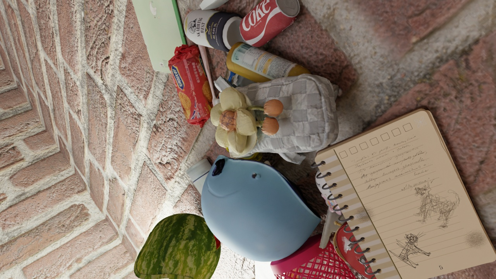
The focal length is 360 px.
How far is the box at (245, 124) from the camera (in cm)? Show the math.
Edges: (214, 81), (301, 162)
True span ≈ 21.0 cm
Apparent span = √((301 − 214)² + (162 − 81)²) = 119 px
Distance = focal length × true span / apparent span = 360 × 21.0 / 119 = 63.5 cm
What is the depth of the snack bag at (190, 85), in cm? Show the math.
Edges: (177, 46), (202, 125)
True span ≈ 18.0 cm
Apparent span = √((202 − 177)² + (125 − 46)²) = 83 px
Distance = focal length × true span / apparent span = 360 × 18.0 / 83 = 78.1 cm
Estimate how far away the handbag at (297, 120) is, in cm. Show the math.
Edges: (238, 89), (340, 90)
True span ≈ 14.4 cm
Apparent span = √((340 − 238)² + (90 − 89)²) = 102 px
Distance = focal length × true span / apparent span = 360 × 14.4 / 102 = 50.8 cm
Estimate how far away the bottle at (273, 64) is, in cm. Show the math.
Edges: (235, 43), (310, 73)
True span ≈ 12.8 cm
Apparent span = √((310 − 235)² + (73 − 43)²) = 81 px
Distance = focal length × true span / apparent span = 360 × 12.8 / 81 = 56.9 cm
